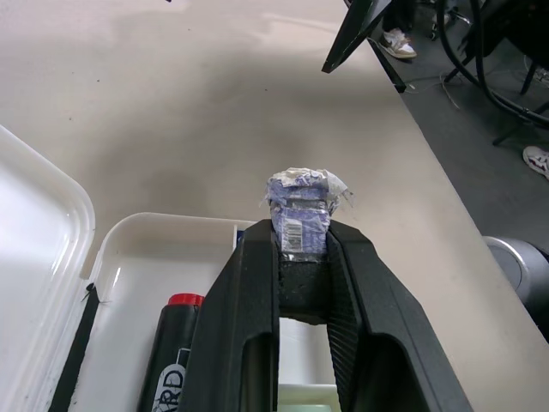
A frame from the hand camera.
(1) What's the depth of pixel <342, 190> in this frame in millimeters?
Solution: 94
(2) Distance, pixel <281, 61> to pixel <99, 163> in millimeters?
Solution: 161
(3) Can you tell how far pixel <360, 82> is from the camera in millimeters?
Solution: 260
